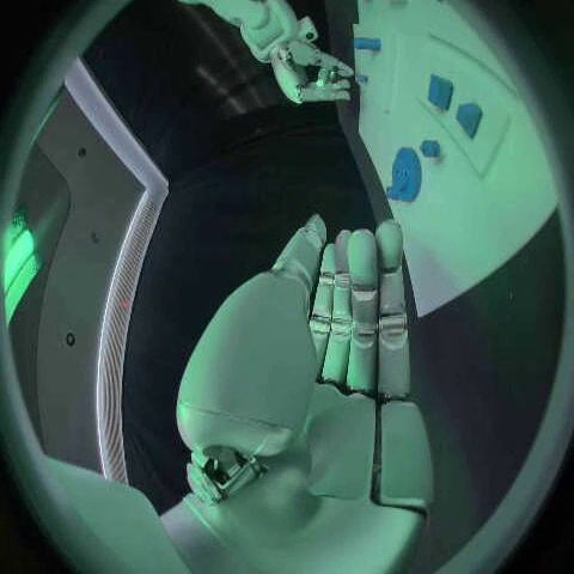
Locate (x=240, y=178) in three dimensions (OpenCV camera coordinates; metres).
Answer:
(-0.321, -0.581, 0.977)

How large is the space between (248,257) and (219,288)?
18.4cm

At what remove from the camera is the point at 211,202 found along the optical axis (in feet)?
3.222

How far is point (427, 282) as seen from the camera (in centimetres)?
16.4

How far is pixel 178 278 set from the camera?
845 millimetres

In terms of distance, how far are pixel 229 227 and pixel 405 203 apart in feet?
2.774

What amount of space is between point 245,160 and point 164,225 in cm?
81.2

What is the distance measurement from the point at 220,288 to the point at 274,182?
1.861 feet

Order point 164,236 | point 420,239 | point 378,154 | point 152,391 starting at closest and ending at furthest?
1. point 420,239
2. point 378,154
3. point 152,391
4. point 164,236

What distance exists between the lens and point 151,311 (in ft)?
2.754

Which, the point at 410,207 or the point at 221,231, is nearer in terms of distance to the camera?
the point at 410,207

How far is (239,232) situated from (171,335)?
0.592 metres

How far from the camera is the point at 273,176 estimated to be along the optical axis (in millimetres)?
889

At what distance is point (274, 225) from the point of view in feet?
2.500

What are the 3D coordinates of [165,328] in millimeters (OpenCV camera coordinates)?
(-710, 195, 765)

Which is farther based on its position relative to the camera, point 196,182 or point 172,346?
point 196,182

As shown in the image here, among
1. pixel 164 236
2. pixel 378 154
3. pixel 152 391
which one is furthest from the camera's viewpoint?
pixel 164 236

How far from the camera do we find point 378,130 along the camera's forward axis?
8.47 inches

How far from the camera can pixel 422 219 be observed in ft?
0.514

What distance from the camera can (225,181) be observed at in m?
1.024

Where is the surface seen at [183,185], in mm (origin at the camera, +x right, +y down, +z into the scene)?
(-964, -738, 1198)

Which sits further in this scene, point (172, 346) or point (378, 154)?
point (172, 346)

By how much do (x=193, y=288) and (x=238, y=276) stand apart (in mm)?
295
